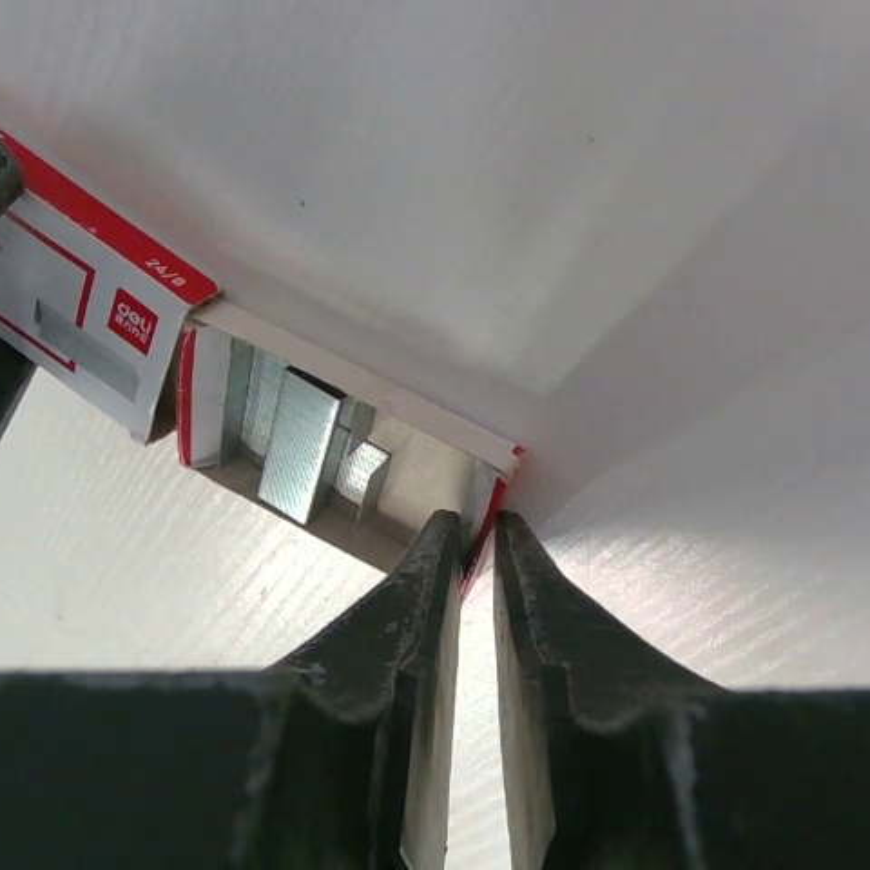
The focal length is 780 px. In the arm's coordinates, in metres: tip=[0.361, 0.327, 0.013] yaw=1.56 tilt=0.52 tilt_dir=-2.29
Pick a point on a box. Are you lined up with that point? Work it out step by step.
Box: pixel (80, 290)
Where the gripper would land: (480, 518)
Gap right in the image ≈ -0.077 m
Gap up in the image ≈ 0.039 m
Image right, in the arm's axes = (cos(yaw), sin(yaw)) = (cos(1.56), sin(1.56)) = (0.011, 1.000)
Image up, in the arm's axes = (-sin(yaw), cos(yaw)) = (-1.000, 0.011)
Move = gap right · image right + gap up · image up = -0.077 · (0.011, 1.000) + 0.039 · (-1.000, 0.011) = (-0.040, -0.077) m
Goal = tip + move = (0.361, 0.327) + (-0.040, -0.077) = (0.321, 0.250) m
Distance to move = √((-0.040)² + (-0.077)²) = 0.087 m
Lined up (within 0.02 m)? 0.087 ≥ 0.02, so no
